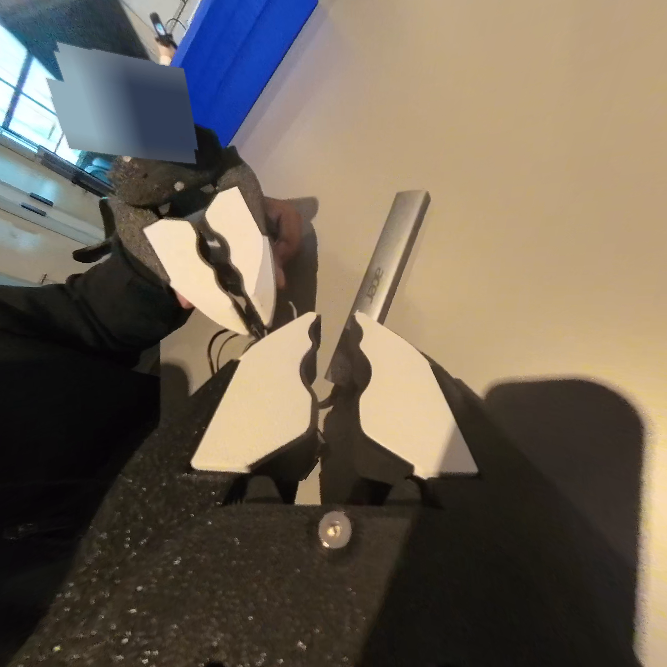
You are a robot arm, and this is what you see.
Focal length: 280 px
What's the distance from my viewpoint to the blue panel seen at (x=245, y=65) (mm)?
420 mm

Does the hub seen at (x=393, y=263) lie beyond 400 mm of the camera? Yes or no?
No

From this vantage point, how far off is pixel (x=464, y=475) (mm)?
61 mm

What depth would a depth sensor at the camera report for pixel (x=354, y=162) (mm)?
233 mm

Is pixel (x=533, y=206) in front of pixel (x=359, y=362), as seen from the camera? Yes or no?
No

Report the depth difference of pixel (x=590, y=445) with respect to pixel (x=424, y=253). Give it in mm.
-66 mm

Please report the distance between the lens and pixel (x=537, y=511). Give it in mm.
55 mm

